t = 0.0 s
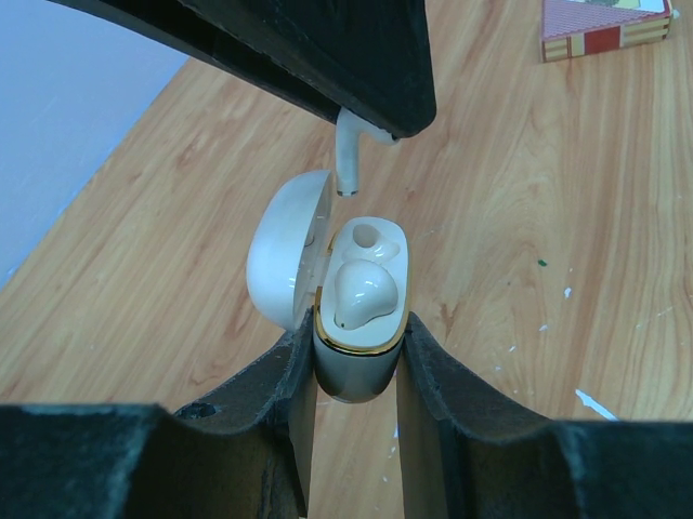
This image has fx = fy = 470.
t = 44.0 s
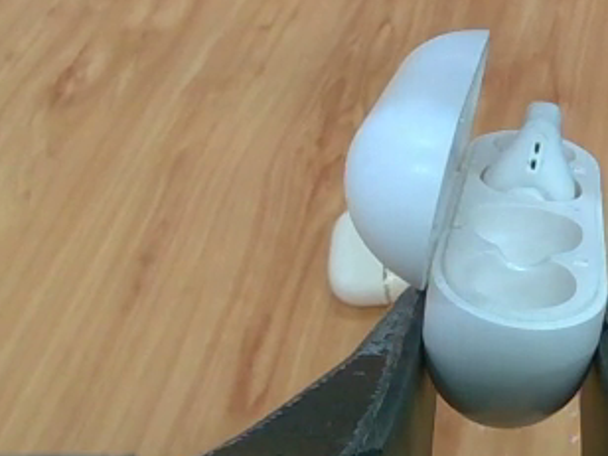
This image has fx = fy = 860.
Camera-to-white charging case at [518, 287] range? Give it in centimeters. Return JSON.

{"result_cm": 10.9}

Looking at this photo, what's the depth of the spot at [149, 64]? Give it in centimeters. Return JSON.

{"result_cm": 57.2}

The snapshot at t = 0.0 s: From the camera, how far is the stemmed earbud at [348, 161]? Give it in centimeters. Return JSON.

{"result_cm": 13.0}

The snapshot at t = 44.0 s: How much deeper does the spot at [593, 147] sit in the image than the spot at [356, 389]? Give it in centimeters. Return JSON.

{"result_cm": 33.0}

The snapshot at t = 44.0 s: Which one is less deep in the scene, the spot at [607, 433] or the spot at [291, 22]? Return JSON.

{"result": "spot at [607, 433]"}

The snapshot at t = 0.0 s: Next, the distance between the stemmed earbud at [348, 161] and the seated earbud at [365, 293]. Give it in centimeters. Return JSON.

{"result_cm": 4.2}

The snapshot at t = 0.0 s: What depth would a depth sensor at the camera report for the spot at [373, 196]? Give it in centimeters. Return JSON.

{"result_cm": 37.8}

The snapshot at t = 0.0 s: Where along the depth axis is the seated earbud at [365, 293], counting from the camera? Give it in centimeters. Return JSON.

{"result_cm": 10.6}

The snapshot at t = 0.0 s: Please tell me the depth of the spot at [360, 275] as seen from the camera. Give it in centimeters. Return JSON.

{"result_cm": 10.8}

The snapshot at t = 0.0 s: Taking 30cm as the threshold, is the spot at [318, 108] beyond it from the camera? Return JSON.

{"result": false}

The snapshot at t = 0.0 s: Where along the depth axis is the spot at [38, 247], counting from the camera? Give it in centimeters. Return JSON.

{"result_cm": 55.0}

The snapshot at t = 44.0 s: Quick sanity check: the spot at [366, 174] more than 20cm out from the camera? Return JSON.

{"result": false}

